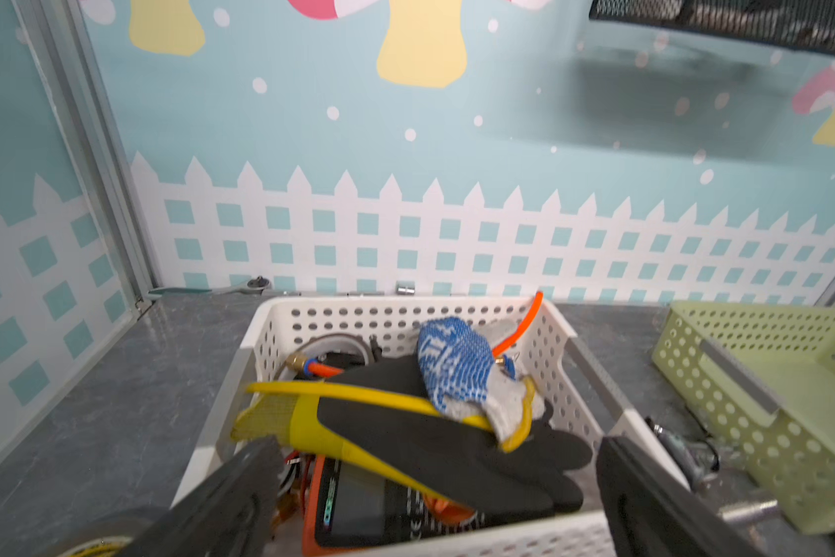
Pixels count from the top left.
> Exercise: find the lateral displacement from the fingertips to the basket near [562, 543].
Roughly 7.9 centimeters right.
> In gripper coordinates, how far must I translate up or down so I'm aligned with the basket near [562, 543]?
Go 14.3 centimeters down.
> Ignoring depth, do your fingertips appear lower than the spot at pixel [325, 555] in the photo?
No.
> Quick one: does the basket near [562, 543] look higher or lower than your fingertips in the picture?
The basket near [562, 543] is lower in the picture.
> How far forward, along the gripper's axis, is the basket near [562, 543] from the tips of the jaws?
Roughly 4.9 centimeters ahead of the tips.
